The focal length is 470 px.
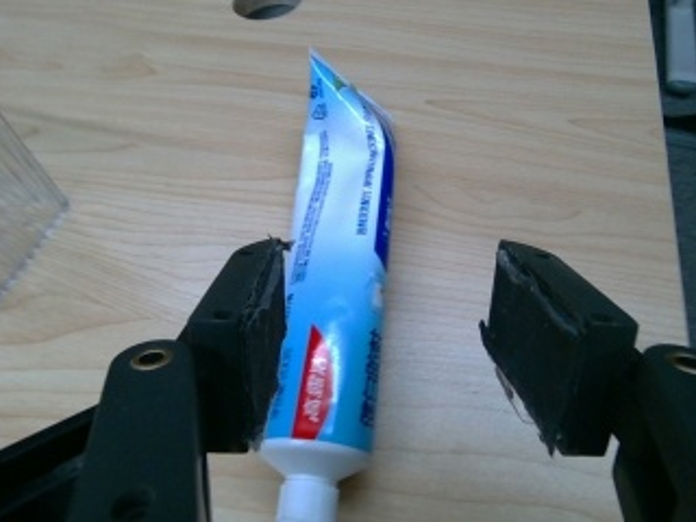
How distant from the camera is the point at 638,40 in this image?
0.28m

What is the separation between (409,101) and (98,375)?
205 mm

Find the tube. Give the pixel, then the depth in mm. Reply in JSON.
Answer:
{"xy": [346, 270], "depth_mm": 168}

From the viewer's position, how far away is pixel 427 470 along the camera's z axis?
0.16 meters

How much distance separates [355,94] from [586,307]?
0.17 metres

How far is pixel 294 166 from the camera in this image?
0.799 feet

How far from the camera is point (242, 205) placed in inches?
9.16

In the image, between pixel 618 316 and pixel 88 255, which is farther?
pixel 88 255

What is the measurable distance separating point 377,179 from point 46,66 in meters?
0.26

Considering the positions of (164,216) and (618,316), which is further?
(164,216)

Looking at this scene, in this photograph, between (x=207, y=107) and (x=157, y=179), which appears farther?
(x=207, y=107)

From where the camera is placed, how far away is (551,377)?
79 mm

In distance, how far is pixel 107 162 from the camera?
10.09 inches

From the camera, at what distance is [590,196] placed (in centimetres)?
21.9

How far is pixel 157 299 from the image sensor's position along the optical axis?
20.8cm

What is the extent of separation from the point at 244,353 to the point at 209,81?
0.837 ft

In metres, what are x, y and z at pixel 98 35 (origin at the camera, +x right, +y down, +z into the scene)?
(-0.171, -0.155, 0.323)

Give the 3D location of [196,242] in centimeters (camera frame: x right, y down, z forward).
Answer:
(-7.1, -0.9, 22.2)
